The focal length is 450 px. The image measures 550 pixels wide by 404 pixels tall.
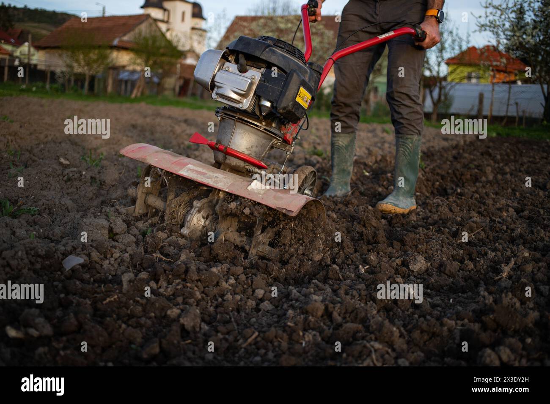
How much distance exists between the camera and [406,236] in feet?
9.95

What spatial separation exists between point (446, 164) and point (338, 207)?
9.09 ft

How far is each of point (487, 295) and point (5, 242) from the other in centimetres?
256

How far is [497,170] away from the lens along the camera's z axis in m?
5.55

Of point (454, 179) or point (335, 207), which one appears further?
point (454, 179)

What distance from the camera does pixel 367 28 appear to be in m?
3.93

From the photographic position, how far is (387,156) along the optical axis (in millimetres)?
6367

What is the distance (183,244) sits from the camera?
111 inches

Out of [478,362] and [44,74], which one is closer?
[478,362]

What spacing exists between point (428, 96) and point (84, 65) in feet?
53.9

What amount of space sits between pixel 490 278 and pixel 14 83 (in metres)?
22.2

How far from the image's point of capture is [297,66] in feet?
8.94

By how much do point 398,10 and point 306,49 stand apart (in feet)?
3.46

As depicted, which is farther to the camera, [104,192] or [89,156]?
[89,156]

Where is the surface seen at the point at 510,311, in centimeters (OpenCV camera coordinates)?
(104, 48, 200)

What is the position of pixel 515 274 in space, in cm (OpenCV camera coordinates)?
(136, 41, 257)

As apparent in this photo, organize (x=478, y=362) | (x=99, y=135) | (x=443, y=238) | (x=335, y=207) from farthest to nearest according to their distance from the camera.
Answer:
(x=99, y=135) → (x=335, y=207) → (x=443, y=238) → (x=478, y=362)

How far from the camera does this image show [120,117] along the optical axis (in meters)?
8.34

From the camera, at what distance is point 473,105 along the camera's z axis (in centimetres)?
1753

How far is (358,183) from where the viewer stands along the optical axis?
16.0ft

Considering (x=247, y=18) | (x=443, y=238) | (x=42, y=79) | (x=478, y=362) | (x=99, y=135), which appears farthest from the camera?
(x=247, y=18)

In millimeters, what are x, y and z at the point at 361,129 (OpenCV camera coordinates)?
(2052, -1729, 10773)

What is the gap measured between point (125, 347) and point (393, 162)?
16.3ft
